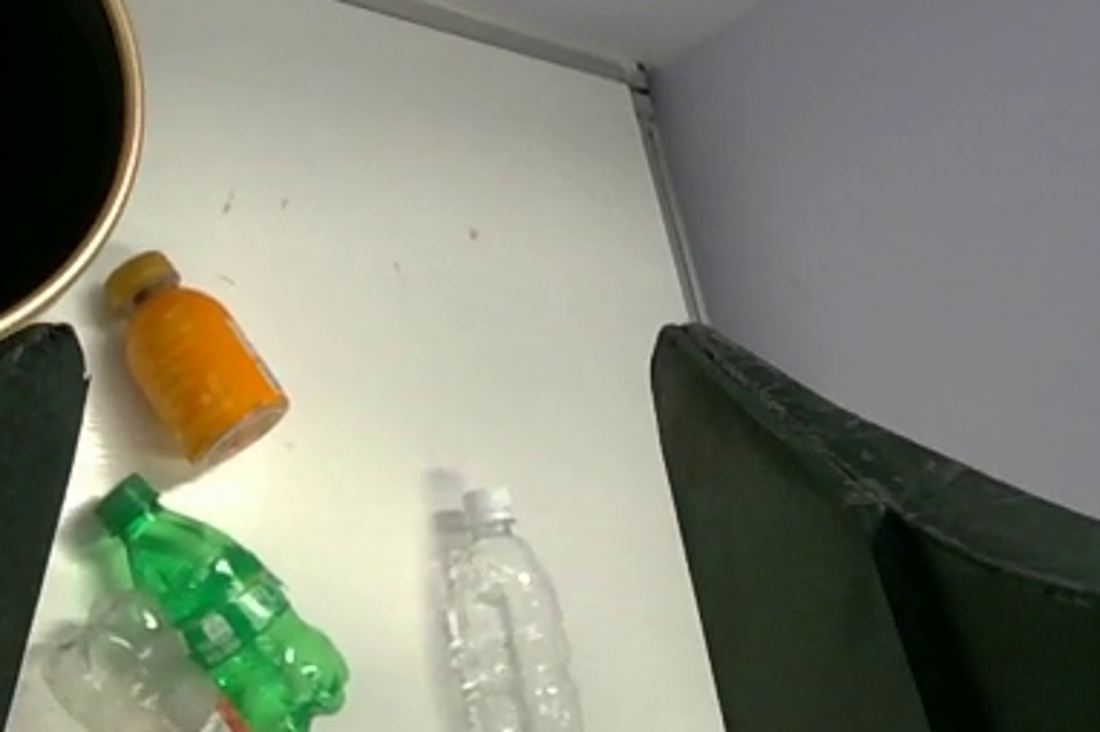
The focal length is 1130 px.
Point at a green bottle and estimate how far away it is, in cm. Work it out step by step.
Pixel: (280, 672)
Edges: (125, 483), (315, 715)
Size in the image = sqrt((315 - 125)**2 + (715 - 483)**2) = 300 px
Physical size ~ 15.2 cm
Depth = focal length * physical size / size in the image = 1130 * 15.2 / 300 = 57.3 cm
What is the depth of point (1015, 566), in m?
0.07
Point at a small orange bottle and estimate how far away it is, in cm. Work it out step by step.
Pixel: (191, 361)
Edges: (126, 263), (246, 442)
Size in the image = sqrt((246 - 126)**2 + (442 - 263)**2) = 216 px
Physical size ~ 12.0 cm
Depth = focal length * physical size / size in the image = 1130 * 12.0 / 216 = 62.8 cm
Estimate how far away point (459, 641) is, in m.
0.70
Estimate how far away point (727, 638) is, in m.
0.12
